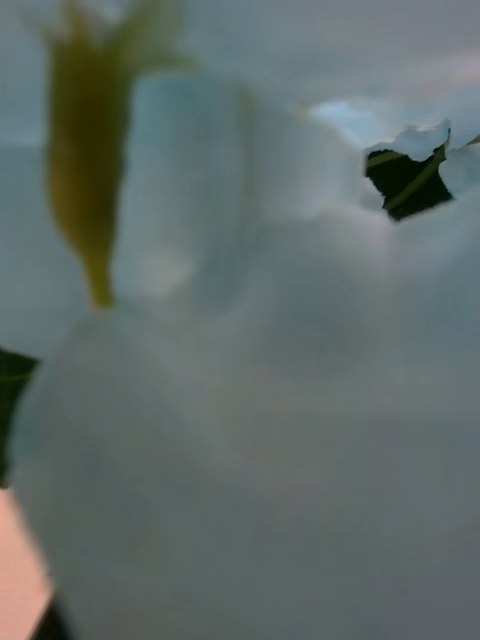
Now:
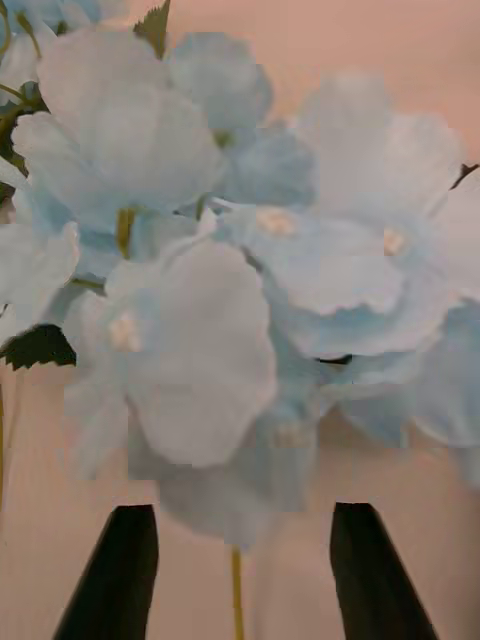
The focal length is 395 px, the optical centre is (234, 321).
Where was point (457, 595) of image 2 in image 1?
out of view
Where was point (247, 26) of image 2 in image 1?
out of view
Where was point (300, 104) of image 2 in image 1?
out of view
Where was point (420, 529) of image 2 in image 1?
out of view
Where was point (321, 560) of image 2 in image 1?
out of view
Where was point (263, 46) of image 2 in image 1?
out of view
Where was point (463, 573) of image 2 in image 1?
out of view
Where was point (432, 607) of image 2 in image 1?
out of view
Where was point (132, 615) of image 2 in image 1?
on the gripper
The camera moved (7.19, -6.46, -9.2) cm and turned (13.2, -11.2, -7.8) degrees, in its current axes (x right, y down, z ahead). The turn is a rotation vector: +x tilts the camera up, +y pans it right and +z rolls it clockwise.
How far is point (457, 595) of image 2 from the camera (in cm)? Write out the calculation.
Match in image 1: out of view, so can't triangulate
Depth: about 13.1 cm
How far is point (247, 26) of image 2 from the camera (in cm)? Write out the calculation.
Match in image 1: out of view, so can't triangulate
Depth: about 18.3 cm
